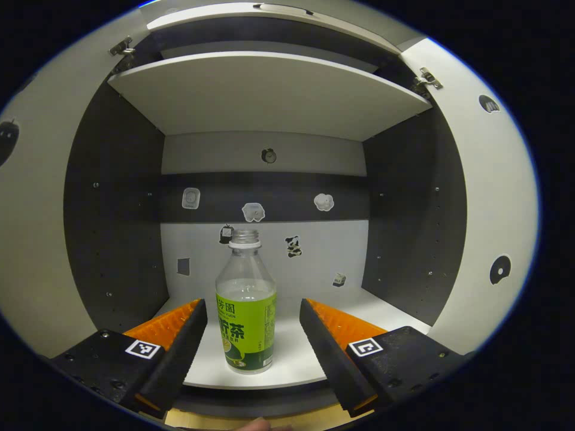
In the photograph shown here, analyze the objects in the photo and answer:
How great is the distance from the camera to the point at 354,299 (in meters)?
0.400

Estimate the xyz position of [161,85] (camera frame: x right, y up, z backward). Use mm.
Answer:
(-161, 212, -162)

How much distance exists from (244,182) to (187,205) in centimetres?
13.0

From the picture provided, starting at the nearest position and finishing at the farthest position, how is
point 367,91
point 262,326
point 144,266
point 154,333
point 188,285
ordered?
1. point 154,333
2. point 262,326
3. point 367,91
4. point 144,266
5. point 188,285

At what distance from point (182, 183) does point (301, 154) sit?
0.269 meters

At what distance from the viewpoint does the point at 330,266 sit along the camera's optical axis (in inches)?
17.18

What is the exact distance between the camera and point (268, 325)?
0.162 meters

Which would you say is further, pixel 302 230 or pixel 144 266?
pixel 302 230

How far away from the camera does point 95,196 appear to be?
0.447 feet

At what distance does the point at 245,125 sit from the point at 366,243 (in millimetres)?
425

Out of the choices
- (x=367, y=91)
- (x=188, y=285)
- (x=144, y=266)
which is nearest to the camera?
(x=367, y=91)

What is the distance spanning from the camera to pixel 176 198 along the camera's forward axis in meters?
0.342

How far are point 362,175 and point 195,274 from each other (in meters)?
0.477

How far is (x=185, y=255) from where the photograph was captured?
0.349m

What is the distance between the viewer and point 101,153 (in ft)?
0.449

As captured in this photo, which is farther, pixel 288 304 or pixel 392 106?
pixel 288 304

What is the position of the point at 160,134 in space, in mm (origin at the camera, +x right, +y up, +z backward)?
(-264, 206, -313)

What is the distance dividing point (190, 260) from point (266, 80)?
400mm

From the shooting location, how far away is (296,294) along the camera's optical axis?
0.414 meters

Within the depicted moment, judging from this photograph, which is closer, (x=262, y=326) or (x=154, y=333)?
(x=154, y=333)

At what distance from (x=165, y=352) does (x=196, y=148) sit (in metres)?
0.409

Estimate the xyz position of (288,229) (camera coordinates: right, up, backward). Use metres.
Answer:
(0.002, -0.034, -0.405)

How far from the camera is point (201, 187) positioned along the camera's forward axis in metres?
0.356
